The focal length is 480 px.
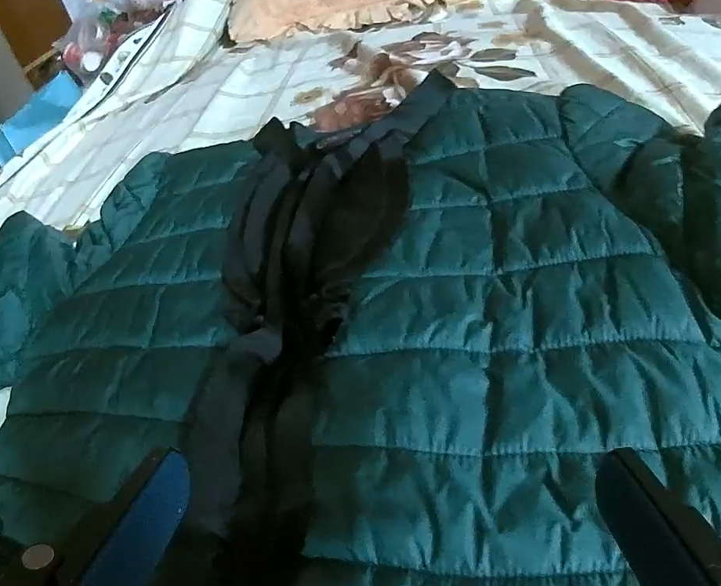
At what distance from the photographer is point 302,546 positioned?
0.537 feet

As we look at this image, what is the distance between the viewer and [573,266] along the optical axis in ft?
0.724

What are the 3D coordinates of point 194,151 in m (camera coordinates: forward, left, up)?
(0.409, 0.151, 0.129)

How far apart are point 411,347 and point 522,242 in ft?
0.278

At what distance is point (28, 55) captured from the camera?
1.297m

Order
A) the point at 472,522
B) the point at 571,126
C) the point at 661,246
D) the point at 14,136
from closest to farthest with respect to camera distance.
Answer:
the point at 472,522, the point at 661,246, the point at 571,126, the point at 14,136

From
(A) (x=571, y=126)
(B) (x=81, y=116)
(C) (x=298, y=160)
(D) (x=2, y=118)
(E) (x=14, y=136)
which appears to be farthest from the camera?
(D) (x=2, y=118)

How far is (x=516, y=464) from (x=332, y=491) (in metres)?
0.071

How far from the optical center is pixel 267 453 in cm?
19.5

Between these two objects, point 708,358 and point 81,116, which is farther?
point 81,116

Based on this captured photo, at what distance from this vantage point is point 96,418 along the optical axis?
0.762 feet

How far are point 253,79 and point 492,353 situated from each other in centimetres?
55.6

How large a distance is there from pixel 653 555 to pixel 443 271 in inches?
7.40

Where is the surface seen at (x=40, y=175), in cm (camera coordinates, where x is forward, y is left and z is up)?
(65.2, 52.7, 19.8)

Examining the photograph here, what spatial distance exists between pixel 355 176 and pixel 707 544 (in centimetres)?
28.5

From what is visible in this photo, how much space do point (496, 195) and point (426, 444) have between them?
6.21 inches

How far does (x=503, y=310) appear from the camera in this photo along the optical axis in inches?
8.64

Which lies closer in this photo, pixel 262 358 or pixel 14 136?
pixel 262 358

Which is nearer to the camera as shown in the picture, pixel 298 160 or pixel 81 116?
pixel 298 160

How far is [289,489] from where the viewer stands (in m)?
0.182

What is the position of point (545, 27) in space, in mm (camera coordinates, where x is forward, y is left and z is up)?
(474, -211, 313)

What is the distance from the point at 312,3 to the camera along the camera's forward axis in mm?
864

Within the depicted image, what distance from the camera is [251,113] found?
525 mm
